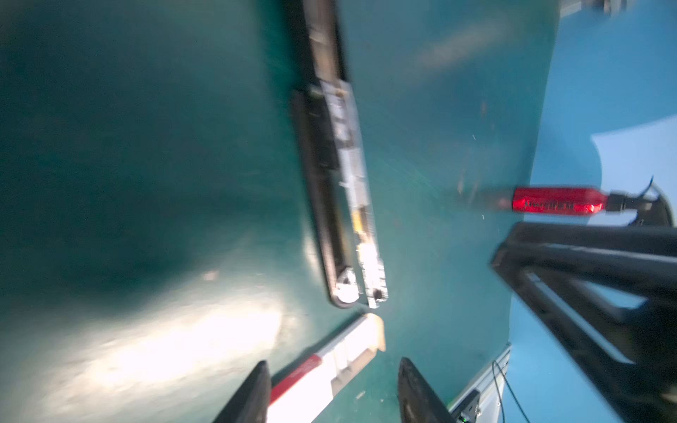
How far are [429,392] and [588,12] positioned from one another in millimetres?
707

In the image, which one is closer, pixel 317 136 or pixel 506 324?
pixel 317 136

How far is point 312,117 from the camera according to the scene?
144 mm

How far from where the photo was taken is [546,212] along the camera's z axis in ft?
1.282

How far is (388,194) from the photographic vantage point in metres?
0.220

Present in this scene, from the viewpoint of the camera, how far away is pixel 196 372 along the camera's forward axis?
0.441 ft

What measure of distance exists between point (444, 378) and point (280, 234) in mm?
357

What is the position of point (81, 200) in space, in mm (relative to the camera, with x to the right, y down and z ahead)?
(-104, -10, 97)

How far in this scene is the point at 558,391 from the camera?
0.498 meters

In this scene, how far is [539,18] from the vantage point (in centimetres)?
41.4

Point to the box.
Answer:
(330, 366)

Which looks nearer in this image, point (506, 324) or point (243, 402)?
point (243, 402)

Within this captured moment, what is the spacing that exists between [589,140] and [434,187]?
41.6 centimetres

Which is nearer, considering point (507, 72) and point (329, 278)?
point (329, 278)

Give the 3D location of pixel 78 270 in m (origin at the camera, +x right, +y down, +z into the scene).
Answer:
(-0.108, 0.017, 0.099)

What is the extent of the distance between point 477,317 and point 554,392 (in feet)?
0.959

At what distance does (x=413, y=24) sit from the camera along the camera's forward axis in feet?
0.690

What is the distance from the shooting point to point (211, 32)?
118mm
